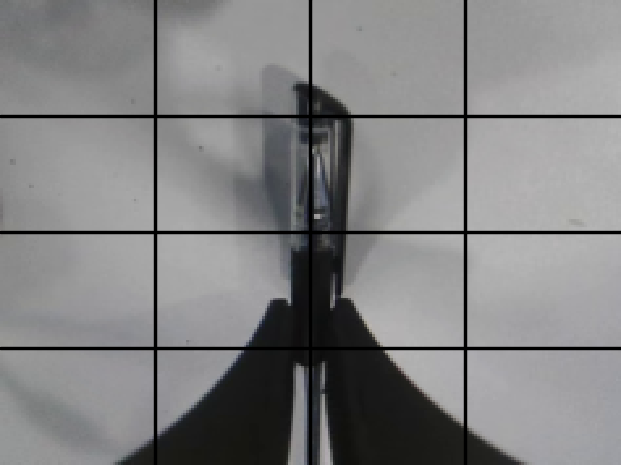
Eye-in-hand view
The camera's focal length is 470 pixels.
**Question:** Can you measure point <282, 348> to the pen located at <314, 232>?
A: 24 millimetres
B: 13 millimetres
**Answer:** A

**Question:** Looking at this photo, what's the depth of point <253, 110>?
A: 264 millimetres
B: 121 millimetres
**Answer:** B

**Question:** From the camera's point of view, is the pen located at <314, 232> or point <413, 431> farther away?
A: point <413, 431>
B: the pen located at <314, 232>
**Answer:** B

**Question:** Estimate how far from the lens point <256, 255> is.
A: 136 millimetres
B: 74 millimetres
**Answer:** A

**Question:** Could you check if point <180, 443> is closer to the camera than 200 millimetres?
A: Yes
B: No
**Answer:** A

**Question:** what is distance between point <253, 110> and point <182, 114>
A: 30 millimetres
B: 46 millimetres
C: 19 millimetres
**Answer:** C

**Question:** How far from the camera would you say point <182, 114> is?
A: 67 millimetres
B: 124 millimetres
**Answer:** B

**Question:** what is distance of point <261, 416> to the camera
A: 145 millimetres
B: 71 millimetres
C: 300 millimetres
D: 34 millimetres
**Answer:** B

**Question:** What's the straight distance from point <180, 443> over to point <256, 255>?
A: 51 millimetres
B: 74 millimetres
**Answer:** B

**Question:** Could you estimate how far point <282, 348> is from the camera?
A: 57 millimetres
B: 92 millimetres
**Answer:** B

